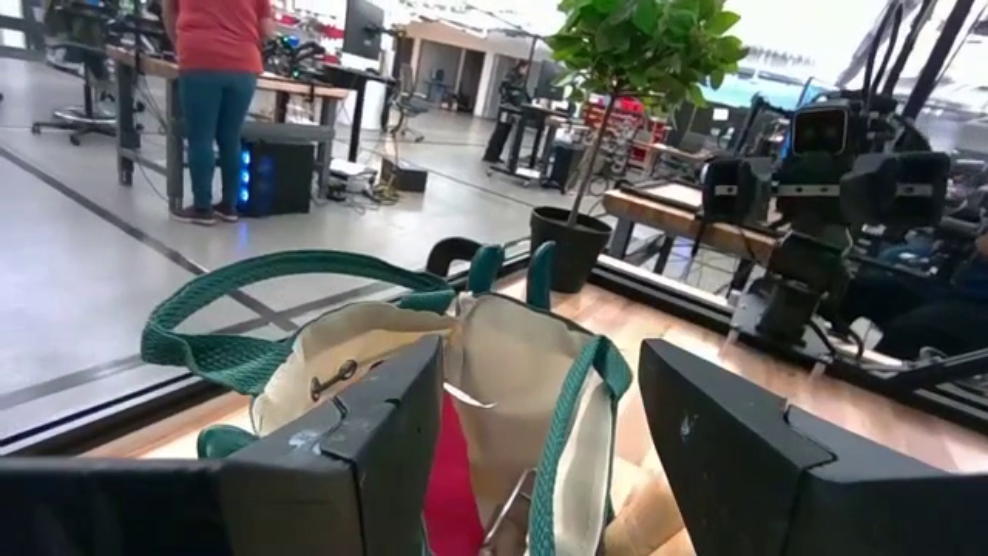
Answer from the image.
**Question:** Left or right of the gripper: the handle at pixel x=235, y=360?
**Answer:** Left.

**Question:** Up or down from the gripper's aim in the wrist cam: how far to the bag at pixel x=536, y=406? Roughly is fine.
**Answer:** 10 centimeters down.

**Question:** How much approach distance remains between the fingertips and the handle at pixel x=235, y=360? Roughly is fine.
**Answer:** 5 centimeters.

**Question:** If the gripper moves 7 centimeters in the direction it points, is it still short of the bag, or not? (Y/N)
**Answer:** Y.

